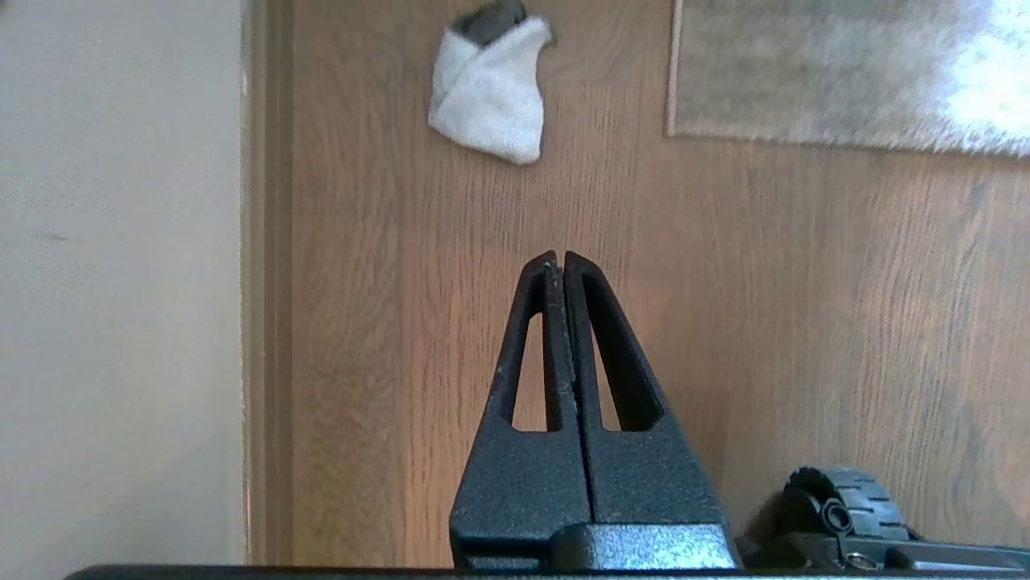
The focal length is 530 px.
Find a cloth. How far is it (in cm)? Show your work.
Position in the image: (488, 101)
Edges: (432, 81), (539, 90)
Size in the image = √((539 − 432)² + (90 − 81)²) = 107 px
Real size ≈ 10.6 cm
Distance = focal length × real size ÷ size in the image = 530 × 10.6 ÷ 107 = 52.5 cm
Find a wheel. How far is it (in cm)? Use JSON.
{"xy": [817, 486], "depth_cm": 53.7}
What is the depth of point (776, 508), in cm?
60.7
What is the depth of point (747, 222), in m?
0.571
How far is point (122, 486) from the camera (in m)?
0.371
